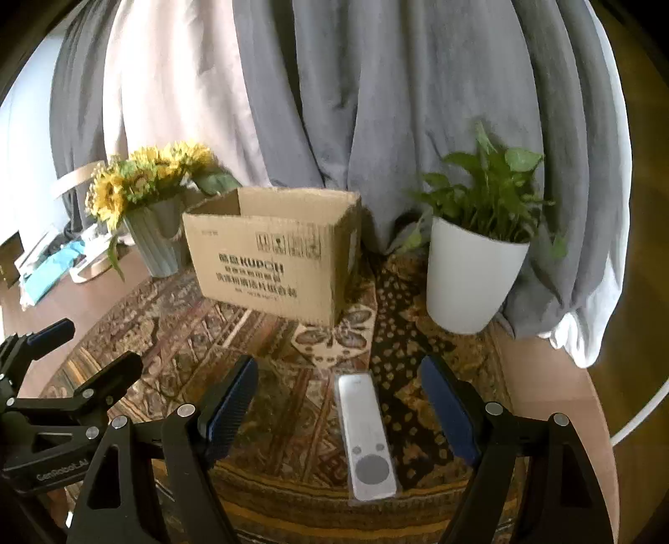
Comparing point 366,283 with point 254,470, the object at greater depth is point 366,283.
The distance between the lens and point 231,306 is 0.38 m.
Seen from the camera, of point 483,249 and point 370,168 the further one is point 370,168.
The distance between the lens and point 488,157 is 0.20 m.
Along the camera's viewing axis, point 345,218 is 0.29 m out.
